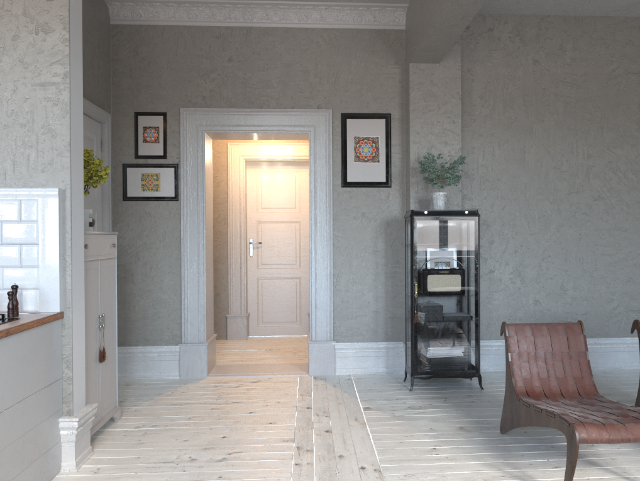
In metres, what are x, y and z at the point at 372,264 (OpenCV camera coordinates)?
(0.48, 0.22, 5.08)

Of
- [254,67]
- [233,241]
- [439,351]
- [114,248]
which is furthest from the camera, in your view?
[233,241]

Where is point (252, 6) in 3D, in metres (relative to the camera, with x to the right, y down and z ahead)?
(-0.59, -2.06, 4.94)

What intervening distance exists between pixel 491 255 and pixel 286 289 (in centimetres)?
283

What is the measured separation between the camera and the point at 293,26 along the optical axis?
199 inches

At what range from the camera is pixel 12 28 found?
305 cm

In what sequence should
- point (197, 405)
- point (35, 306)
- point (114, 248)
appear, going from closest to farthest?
point (35, 306), point (114, 248), point (197, 405)

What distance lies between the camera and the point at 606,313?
513 cm

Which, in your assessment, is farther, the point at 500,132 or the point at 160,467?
the point at 500,132

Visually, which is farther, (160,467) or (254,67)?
(254,67)

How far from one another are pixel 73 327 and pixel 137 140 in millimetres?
2382

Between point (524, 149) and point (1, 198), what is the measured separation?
419 centimetres

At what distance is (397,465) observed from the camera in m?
3.02

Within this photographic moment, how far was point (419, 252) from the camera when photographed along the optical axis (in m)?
4.47

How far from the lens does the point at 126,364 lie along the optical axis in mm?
5027

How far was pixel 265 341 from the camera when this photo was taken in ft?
22.0

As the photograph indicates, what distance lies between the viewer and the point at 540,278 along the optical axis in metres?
5.12

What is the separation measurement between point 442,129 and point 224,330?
3.65 meters

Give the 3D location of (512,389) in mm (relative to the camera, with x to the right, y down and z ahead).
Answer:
(1147, 885, 3267)

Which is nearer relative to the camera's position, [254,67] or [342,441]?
[342,441]

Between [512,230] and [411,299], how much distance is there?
52.9 inches

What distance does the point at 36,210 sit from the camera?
9.91 ft

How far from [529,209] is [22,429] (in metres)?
4.30
